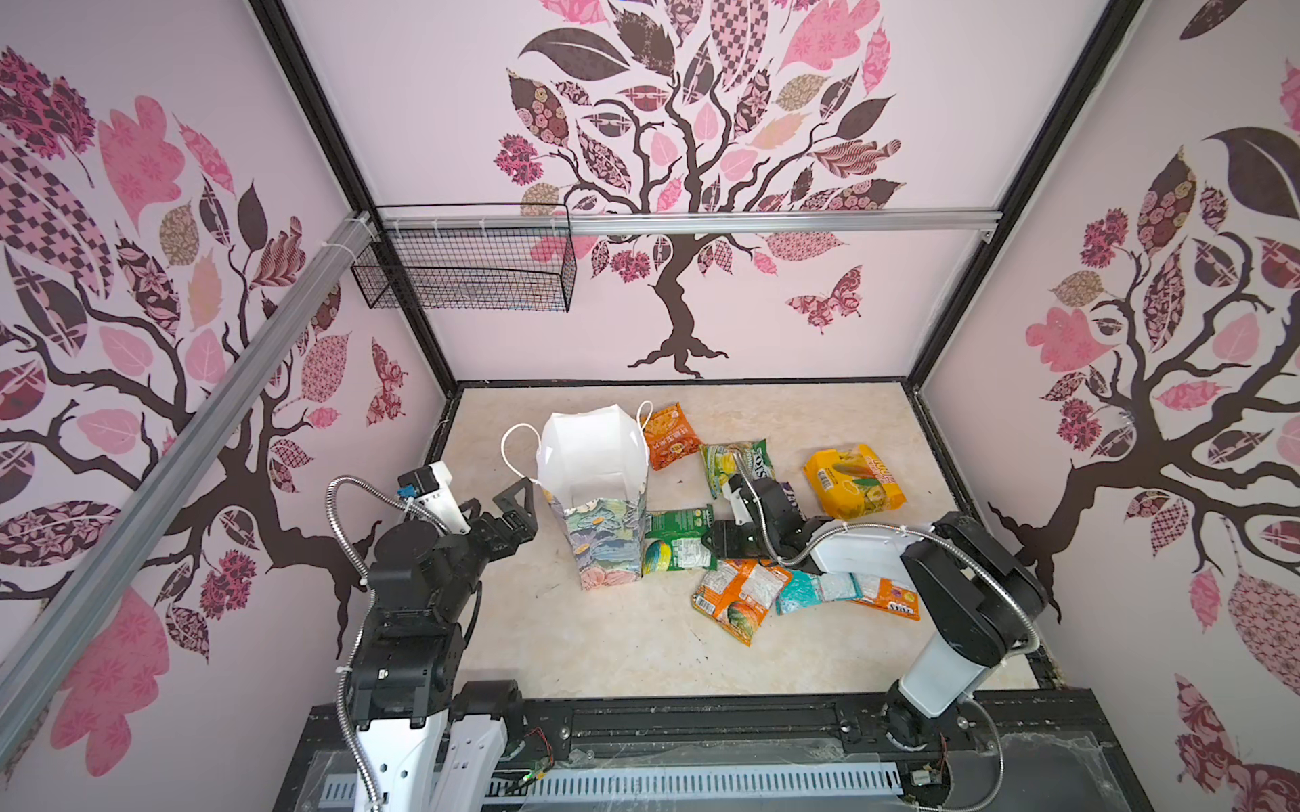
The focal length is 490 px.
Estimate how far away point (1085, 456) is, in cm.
79.1
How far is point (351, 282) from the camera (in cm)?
83.6
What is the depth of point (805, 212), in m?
0.956
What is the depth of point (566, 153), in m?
0.860
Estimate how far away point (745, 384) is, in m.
1.234
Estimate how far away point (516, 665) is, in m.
0.819
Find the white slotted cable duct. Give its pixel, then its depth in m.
(867, 775), 0.722 m
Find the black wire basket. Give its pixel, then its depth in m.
(502, 268), 0.814 m
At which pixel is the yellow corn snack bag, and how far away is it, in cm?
(848, 480), 98.6 cm
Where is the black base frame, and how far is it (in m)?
(1051, 750), 0.741 m
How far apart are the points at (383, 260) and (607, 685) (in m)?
0.885
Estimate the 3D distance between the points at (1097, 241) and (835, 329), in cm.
49.9
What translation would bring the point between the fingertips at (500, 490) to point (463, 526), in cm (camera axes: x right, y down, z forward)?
-1.0, 2.9, -10.0
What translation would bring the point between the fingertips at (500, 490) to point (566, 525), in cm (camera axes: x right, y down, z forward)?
8.0, 5.7, 4.9
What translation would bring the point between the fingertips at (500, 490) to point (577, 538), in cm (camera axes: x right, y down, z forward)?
9.1, 8.3, 8.1
